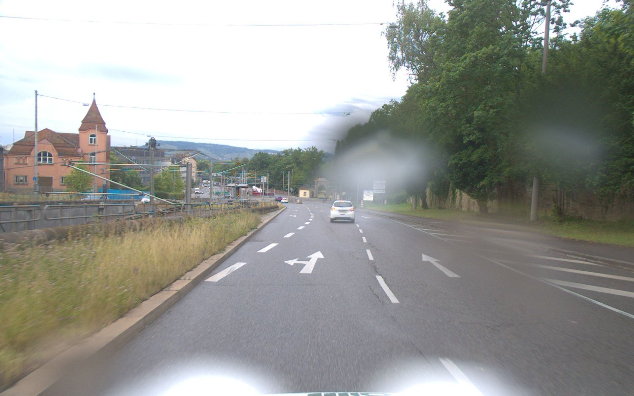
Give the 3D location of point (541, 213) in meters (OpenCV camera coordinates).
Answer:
(14.00, 1.10, 34.09)

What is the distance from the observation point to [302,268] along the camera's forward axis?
40.6ft

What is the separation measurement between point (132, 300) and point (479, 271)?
8104 millimetres

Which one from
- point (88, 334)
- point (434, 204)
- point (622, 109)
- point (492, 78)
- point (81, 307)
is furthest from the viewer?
point (434, 204)

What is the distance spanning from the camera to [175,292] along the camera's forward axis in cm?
818

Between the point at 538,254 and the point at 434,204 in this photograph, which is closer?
the point at 538,254

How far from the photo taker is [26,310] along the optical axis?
529 cm

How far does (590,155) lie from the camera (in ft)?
68.5

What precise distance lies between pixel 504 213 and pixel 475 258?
2675 cm

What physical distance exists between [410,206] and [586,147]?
47.7 metres

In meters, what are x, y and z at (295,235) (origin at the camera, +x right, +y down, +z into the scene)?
(-1.19, 1.73, 23.77)

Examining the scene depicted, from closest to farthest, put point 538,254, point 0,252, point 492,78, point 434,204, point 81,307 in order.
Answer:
point 81,307
point 0,252
point 538,254
point 492,78
point 434,204

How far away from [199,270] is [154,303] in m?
3.56

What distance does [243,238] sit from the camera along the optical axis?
764 inches

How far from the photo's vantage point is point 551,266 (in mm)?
13278

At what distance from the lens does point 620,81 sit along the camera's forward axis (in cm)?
2062

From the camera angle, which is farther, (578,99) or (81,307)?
(578,99)

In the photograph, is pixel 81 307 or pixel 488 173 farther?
pixel 488 173

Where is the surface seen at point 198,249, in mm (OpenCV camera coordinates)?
(-2806, 1198, 12128)

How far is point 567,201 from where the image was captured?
30.8 metres

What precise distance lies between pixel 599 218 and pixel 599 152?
8.13 meters

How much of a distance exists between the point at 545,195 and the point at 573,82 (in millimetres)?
13284

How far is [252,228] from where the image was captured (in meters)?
23.9
